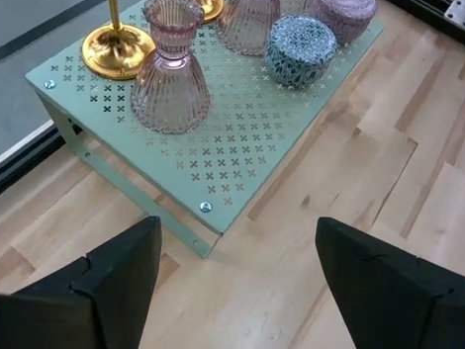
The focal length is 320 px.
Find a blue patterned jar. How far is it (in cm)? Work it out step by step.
Pixel: (300, 50)
Endpoints: (290, 86), (310, 17)
Apparent size = √((310 - 290)² + (86 - 17)²) = 72 px
Actual size ≈ 6.6 cm
Distance = focal length · actual size / apparent size = 320 · 6.6 / 72 = 29.3 cm
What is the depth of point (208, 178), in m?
0.25
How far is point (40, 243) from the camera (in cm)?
34.6
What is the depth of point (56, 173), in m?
0.38
